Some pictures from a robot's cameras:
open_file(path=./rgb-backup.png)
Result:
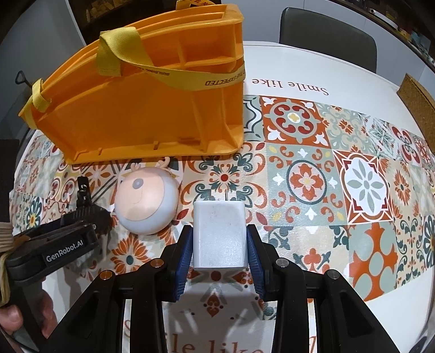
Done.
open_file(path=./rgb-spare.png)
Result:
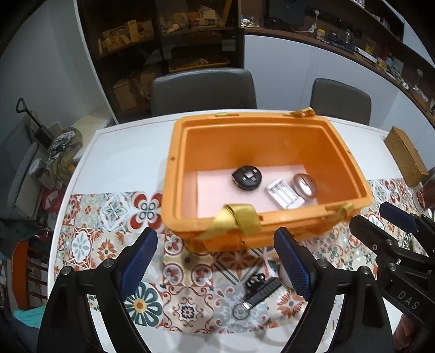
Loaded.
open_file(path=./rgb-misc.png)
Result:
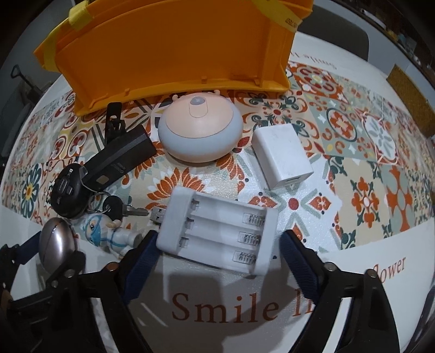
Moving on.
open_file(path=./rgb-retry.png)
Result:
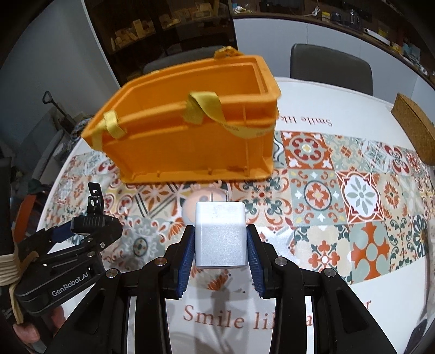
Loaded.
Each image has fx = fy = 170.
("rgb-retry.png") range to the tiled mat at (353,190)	22.2 centimeters
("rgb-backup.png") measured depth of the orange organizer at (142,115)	15.3 centimeters
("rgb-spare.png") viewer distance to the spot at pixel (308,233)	27.0 centimeters
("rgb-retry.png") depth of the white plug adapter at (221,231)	11.1 centimeters
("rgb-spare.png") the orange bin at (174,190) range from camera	19.1 centimeters
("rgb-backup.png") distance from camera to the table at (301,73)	29.0 centimeters
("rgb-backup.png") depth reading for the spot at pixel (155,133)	18.0 centimeters
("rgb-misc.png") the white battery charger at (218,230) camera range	10.6 centimeters
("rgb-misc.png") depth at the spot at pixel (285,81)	14.9 centimeters
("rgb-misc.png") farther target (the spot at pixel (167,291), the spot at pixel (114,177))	the spot at pixel (114,177)
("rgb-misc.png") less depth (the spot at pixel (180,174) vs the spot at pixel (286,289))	the spot at pixel (286,289)
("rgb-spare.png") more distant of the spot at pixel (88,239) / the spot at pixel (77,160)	the spot at pixel (77,160)
